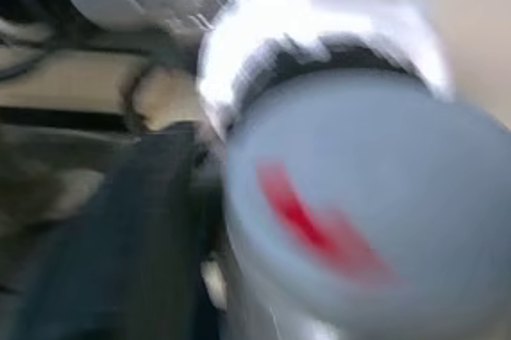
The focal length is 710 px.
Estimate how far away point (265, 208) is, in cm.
10.6
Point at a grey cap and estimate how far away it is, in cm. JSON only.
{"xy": [386, 208], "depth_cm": 10.4}
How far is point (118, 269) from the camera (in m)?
0.084
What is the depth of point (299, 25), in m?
0.179
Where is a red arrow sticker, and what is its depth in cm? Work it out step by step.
Pixel: (326, 235)
Opposite edges: (257, 173), (378, 279)
Span in the image = √((378 - 257)² + (279 - 173)²) = 161 px
Real span ≈ 2.5 cm
Depth = focal length × real span / span in the image = 710 × 2.5 / 161 = 11.0 cm
